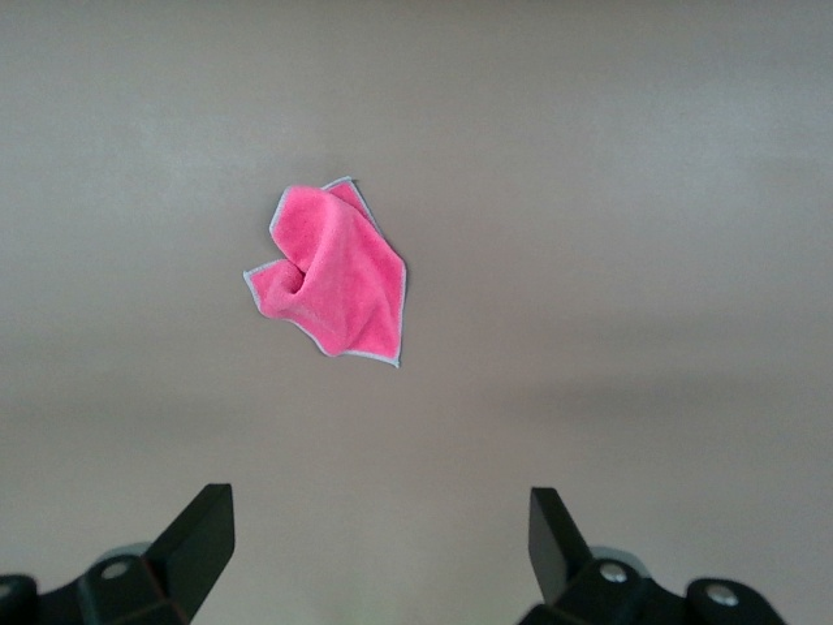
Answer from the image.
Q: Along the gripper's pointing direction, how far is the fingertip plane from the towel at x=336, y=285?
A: 15.3 in
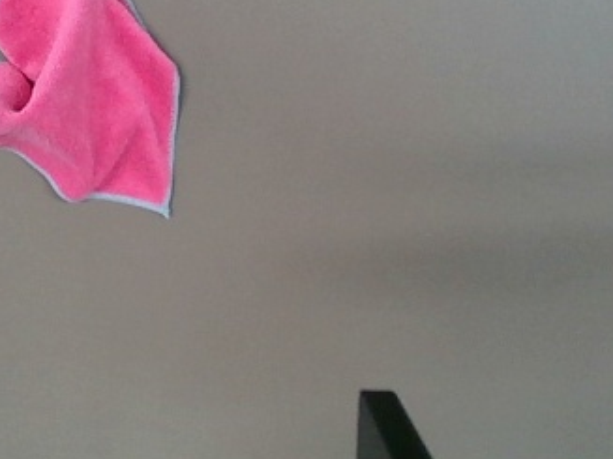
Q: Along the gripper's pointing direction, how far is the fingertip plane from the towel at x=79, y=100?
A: 15.3 in
